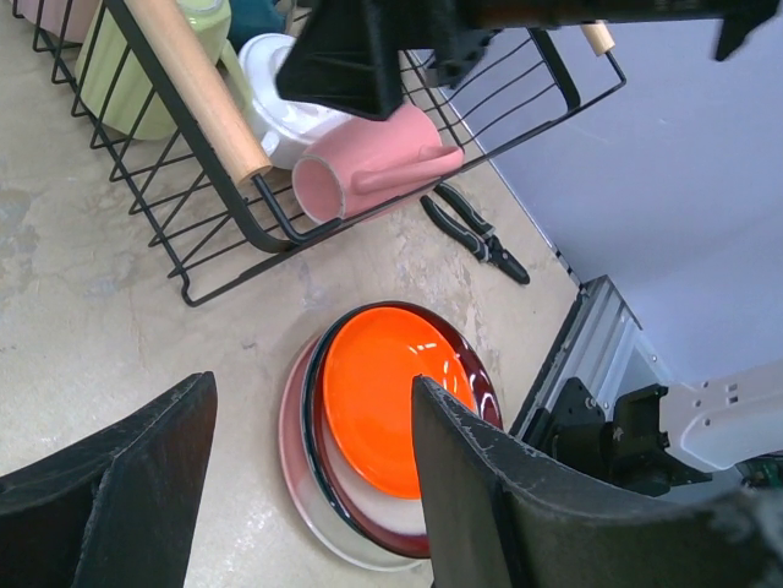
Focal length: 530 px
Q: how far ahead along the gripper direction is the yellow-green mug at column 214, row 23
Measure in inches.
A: ~9.9 inches
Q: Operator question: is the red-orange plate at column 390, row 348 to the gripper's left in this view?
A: no
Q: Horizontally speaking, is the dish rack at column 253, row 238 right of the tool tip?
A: no
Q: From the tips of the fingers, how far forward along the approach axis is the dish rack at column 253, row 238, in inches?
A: ~4.8 inches
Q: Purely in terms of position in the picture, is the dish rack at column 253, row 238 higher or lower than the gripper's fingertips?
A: higher
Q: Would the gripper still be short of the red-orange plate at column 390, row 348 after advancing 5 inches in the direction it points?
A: yes
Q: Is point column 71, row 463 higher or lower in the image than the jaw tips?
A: lower
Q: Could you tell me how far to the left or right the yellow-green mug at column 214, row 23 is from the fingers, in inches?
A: left by 2.6 inches
